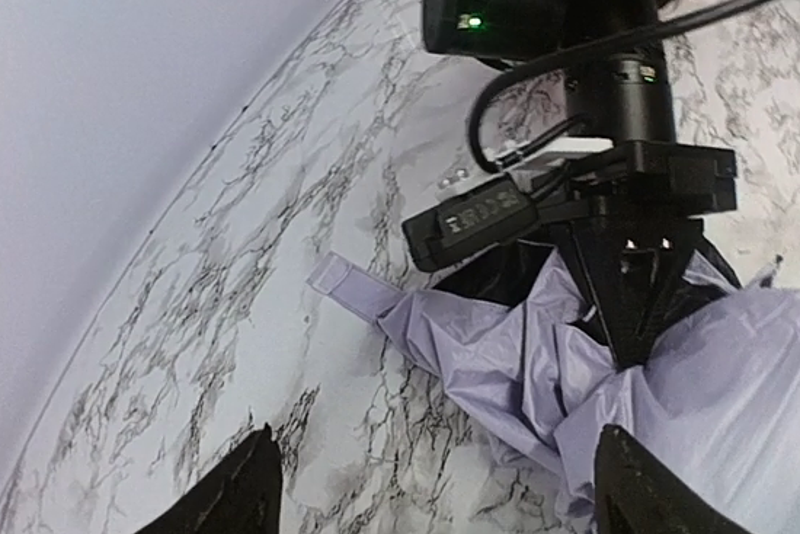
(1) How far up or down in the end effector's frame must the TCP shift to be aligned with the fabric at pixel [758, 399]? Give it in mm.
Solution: 28 mm down.
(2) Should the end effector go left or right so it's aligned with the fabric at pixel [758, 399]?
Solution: Right.
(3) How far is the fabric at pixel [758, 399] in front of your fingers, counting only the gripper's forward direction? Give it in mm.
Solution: 29 mm.
